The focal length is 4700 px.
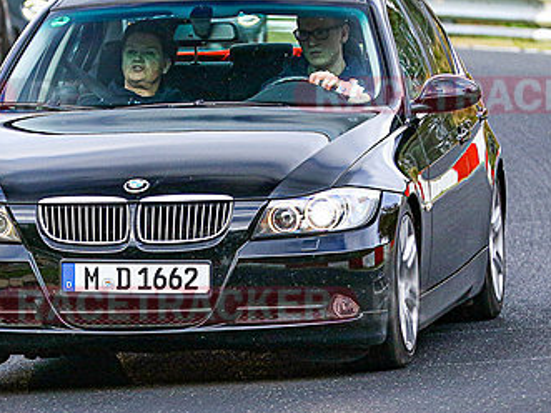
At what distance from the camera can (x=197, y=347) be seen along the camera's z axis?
16.9 metres

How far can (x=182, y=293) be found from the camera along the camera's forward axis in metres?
16.6

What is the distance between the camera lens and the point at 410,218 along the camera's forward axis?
1761 centimetres

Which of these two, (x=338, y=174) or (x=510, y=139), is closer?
(x=338, y=174)

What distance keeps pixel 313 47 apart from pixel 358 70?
0.84 ft

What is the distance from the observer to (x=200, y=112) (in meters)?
18.4

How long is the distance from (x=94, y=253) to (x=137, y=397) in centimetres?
65

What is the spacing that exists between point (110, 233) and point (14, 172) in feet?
2.31

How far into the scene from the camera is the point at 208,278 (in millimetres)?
16551

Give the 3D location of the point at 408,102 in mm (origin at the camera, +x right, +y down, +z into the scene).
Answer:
(536, -419, 18927)

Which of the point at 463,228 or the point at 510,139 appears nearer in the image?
the point at 463,228

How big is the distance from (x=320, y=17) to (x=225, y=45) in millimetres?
430

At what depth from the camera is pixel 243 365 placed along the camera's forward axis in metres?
18.1

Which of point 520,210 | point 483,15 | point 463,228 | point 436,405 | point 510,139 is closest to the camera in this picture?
point 436,405

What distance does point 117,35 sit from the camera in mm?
19547

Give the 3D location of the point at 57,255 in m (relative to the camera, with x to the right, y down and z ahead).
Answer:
(-0.78, 0.17, 16.73)

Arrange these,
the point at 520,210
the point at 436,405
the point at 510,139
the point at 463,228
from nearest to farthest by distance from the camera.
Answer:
1. the point at 436,405
2. the point at 463,228
3. the point at 520,210
4. the point at 510,139

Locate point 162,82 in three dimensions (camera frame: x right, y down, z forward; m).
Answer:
(-0.46, -0.50, 19.11)

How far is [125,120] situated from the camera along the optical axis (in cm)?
1827

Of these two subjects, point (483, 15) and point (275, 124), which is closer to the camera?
point (275, 124)

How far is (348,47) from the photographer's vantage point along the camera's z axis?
759 inches

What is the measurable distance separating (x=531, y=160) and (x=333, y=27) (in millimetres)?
11145

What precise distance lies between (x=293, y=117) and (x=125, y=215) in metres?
1.71
